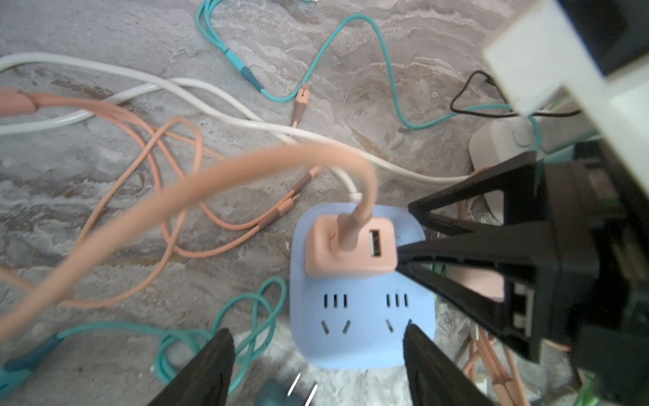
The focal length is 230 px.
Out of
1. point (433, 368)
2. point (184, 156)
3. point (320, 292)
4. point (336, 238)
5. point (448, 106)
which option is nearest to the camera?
point (433, 368)

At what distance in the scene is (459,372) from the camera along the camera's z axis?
2.66 inches

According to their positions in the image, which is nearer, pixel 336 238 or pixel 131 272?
pixel 336 238

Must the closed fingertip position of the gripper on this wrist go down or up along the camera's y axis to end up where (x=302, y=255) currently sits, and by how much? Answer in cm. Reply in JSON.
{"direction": "up", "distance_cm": 2.2}

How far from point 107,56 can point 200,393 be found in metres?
0.26

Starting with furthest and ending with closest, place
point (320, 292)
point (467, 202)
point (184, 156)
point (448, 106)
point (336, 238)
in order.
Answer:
point (448, 106) → point (467, 202) → point (184, 156) → point (320, 292) → point (336, 238)

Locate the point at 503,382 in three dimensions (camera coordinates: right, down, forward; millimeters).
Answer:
(122, 108, 149)

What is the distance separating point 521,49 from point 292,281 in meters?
0.14

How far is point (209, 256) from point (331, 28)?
24.2 cm

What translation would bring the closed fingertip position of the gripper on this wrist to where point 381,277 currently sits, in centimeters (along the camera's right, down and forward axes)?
(4.3, -0.7, 5.9)

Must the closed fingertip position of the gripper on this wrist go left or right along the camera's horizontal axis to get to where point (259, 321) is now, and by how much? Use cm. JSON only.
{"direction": "left", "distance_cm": 4.1}

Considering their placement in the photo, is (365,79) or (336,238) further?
(365,79)

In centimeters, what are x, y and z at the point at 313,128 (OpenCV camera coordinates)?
(-0.5, -6.7, 20.7)

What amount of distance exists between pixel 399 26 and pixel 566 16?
9.45 inches

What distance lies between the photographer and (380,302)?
148 millimetres

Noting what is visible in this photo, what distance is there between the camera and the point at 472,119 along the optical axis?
24.2cm

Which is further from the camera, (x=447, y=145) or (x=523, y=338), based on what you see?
(x=447, y=145)

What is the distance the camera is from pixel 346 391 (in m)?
0.16

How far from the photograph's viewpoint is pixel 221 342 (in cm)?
8.3

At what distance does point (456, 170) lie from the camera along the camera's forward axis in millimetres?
222

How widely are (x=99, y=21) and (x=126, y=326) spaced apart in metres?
0.24

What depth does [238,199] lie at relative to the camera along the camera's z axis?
0.593 feet

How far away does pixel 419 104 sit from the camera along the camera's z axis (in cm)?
23.5

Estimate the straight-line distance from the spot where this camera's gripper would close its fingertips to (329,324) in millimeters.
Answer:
50

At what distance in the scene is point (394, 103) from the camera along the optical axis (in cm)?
22.4

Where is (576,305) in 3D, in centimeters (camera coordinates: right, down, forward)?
(9.6, 3.4, 8.5)

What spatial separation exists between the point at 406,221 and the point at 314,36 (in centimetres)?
19.9
